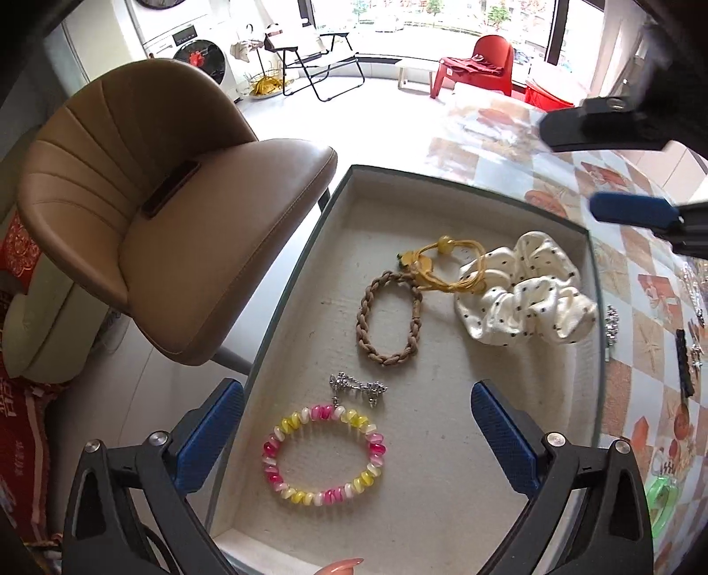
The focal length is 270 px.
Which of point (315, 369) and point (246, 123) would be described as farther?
point (246, 123)

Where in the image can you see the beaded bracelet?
(325,455)

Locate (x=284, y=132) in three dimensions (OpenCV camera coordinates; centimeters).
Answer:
(-40.8, -95.1, 127.9)

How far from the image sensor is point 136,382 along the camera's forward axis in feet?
2.452

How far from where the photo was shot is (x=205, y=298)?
345mm

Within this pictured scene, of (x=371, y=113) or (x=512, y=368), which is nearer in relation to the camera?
(x=512, y=368)

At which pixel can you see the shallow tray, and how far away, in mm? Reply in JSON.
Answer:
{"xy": [301, 274], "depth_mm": 167}

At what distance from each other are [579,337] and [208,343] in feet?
1.347

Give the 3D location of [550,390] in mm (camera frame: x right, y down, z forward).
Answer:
(133, 61, 146)

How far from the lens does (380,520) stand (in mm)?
124

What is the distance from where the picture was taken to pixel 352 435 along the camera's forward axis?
5.81 inches

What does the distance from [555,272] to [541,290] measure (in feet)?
0.081

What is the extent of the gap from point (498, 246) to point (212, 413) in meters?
0.215

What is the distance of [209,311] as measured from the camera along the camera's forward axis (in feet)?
1.123

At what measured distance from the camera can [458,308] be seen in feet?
0.565

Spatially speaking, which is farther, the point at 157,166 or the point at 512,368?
the point at 157,166

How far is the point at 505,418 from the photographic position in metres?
0.078

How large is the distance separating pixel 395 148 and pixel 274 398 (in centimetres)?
126.9

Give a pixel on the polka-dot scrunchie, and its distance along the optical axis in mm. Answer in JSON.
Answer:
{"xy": [526, 296], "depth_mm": 134}

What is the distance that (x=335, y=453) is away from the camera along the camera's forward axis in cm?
14.4
